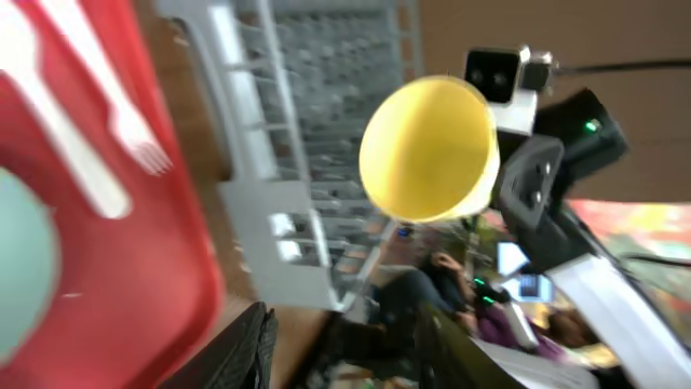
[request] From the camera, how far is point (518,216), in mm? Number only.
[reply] 241
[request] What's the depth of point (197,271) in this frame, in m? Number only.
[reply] 0.328
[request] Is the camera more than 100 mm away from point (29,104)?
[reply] Yes
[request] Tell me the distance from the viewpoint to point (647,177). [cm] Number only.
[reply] 71.1
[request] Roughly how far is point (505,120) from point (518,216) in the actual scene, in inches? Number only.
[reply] 3.2
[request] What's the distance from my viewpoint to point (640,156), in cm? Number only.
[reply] 70.4
